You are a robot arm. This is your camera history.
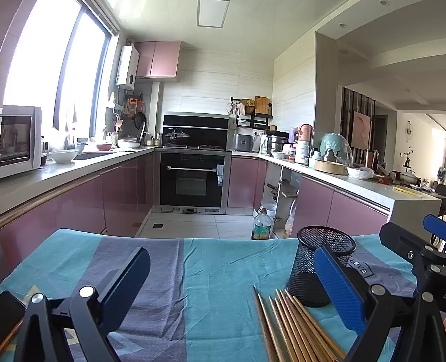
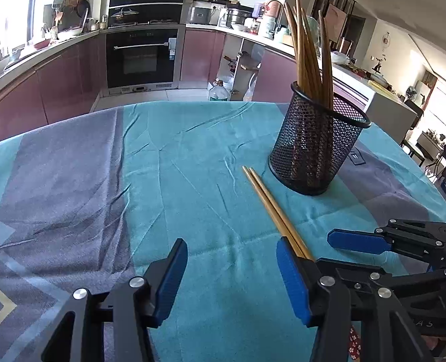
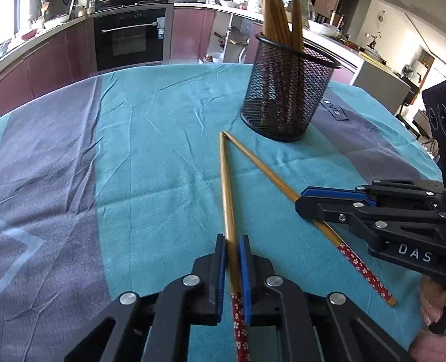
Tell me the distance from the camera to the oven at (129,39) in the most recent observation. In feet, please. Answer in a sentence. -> The range from the camera to the oven at (129,39) in the most recent observation is 5.1 ft.
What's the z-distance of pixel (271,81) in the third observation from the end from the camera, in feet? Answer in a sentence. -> Relative to the camera, pixel (271,81) in the third observation from the end sits at a depth of 8.9 ft.
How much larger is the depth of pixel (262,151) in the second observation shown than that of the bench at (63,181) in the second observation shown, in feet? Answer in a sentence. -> The depth of pixel (262,151) in the second observation shown exceeds that of the bench at (63,181) in the second observation shown by 0.3 ft.
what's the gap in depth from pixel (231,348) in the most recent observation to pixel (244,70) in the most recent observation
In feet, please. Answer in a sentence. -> The depth of pixel (244,70) in the most recent observation exceeds that of pixel (231,348) in the most recent observation by 0.7 ft.
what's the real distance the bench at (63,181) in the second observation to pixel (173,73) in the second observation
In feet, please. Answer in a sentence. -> The direct distance between the bench at (63,181) in the second observation and pixel (173,73) in the second observation works out to 7.2 ft.
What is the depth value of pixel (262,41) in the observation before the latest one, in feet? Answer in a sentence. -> Relative to the camera, pixel (262,41) in the observation before the latest one sits at a depth of 3.5 ft.
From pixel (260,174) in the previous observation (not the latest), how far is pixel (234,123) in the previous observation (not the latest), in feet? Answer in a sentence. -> Going straight from pixel (260,174) in the previous observation (not the latest) to pixel (234,123) in the previous observation (not the latest) covers 0.3 ft.
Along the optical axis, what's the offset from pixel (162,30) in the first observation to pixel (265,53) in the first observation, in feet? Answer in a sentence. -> The depth of pixel (265,53) in the first observation exceeds that of pixel (162,30) in the first observation by 1.8 ft.
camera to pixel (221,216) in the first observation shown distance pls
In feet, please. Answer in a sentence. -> The range from the camera to pixel (221,216) in the first observation shown is 8.0 ft.
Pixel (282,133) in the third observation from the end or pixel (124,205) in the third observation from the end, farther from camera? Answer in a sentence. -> Between pixel (282,133) in the third observation from the end and pixel (124,205) in the third observation from the end, the object deeper in the scene is pixel (282,133) in the third observation from the end.
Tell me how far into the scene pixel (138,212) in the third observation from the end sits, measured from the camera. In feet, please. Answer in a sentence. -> Pixel (138,212) in the third observation from the end lies at roughly 5.6 ft from the camera.
